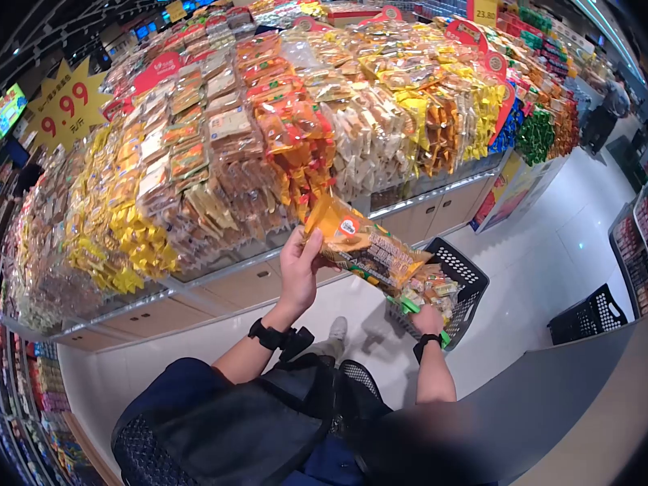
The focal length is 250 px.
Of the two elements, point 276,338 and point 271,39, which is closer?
point 276,338

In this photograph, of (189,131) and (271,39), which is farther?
(271,39)

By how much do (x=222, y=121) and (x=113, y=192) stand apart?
0.444 metres

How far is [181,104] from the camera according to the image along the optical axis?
65.0cm

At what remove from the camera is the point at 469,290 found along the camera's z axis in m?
1.134

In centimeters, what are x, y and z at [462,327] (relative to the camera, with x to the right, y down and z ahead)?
(58.9, 35.6, 89.5)

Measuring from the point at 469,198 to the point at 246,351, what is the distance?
1.377 metres

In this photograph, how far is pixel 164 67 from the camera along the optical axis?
0.765 metres

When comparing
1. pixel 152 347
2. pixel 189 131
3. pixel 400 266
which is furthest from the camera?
pixel 152 347

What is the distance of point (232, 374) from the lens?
0.343 m

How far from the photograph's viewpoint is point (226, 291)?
1.121 meters

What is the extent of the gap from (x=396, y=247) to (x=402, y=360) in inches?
48.23

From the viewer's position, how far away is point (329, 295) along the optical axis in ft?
4.987

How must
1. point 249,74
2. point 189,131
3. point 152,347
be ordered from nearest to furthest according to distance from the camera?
point 189,131, point 249,74, point 152,347

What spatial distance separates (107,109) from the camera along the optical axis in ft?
2.519

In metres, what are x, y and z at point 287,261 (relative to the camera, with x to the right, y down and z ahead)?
(-0.054, 0.028, 0.364)

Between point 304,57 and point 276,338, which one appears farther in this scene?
point 304,57

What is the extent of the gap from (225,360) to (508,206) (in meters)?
1.789

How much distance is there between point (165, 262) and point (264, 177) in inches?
19.35

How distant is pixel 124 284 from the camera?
2.529 ft

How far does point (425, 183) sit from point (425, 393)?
0.845 metres

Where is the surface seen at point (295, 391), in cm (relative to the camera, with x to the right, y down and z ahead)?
(-4.1, 22.0, 32.0)

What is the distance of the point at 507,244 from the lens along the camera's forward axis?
58.48 inches
